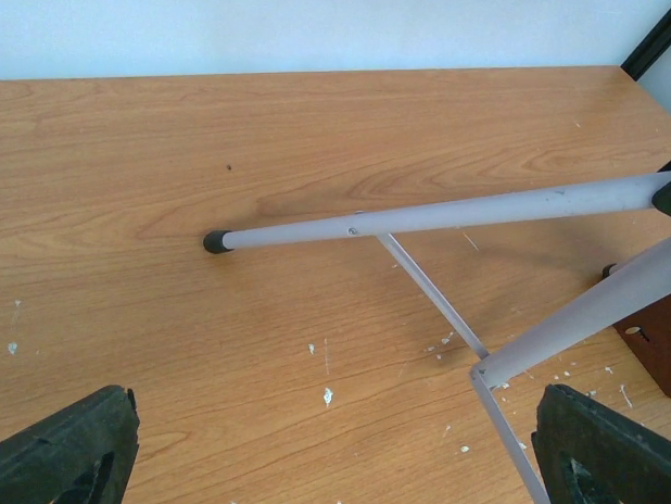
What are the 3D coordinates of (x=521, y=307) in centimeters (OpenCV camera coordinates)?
(17.5, 5.3, 39.9)

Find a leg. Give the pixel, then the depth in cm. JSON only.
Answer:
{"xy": [440, 212], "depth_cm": 20.8}

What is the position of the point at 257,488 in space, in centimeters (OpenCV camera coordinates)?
(-5.0, 15.2, 26.9)

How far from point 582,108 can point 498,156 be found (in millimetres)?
223

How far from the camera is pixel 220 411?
29.0 centimetres

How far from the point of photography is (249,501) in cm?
26.5

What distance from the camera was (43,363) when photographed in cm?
28.0

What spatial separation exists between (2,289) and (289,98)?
0.34m

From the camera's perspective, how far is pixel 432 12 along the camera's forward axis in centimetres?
52.8

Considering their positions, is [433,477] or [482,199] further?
[433,477]

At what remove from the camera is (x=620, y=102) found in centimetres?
66.3

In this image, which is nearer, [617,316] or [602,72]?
[617,316]

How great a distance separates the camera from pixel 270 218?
0.39 metres

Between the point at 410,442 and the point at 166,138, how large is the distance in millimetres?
350

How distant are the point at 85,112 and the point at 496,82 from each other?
1.738 ft

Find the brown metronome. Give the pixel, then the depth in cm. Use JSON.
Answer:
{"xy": [656, 340], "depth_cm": 37.9}

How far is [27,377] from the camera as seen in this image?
0.27 meters

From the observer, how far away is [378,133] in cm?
49.1

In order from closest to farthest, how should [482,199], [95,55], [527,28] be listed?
[482,199] → [95,55] → [527,28]
